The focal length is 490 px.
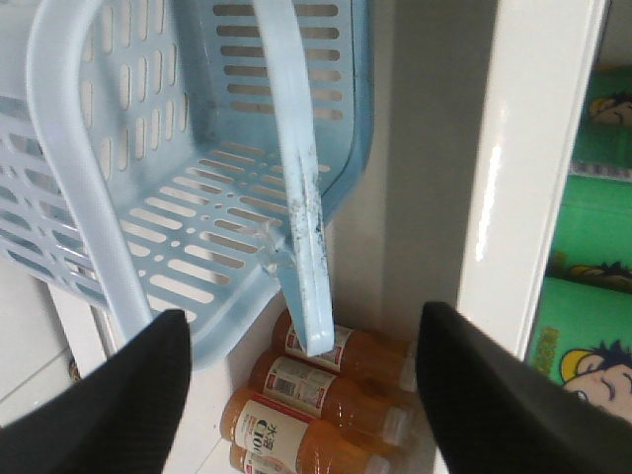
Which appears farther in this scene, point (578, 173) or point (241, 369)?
point (241, 369)

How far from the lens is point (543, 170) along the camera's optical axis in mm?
179

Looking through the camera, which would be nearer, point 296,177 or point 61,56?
point 61,56

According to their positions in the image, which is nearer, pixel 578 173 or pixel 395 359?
pixel 578 173

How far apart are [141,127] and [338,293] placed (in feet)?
1.347

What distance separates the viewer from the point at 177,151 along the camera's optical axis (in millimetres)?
433

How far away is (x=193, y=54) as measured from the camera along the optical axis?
42.6 cm

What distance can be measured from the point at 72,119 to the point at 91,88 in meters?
0.191

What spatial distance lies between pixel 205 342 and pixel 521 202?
0.175m

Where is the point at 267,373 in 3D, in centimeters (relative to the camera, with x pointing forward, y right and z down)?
(61.6, -4.6, 19.8)

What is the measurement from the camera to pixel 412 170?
1.903 feet

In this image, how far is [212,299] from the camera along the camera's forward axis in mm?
290

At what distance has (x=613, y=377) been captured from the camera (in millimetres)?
218

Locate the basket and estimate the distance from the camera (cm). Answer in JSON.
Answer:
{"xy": [59, 148], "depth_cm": 17.3}

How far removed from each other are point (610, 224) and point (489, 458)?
0.211 meters

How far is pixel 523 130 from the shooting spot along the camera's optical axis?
0.573 ft

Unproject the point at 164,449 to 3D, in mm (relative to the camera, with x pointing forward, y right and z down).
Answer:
(96, -27, 46)

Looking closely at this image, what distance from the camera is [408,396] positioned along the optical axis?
0.569 metres
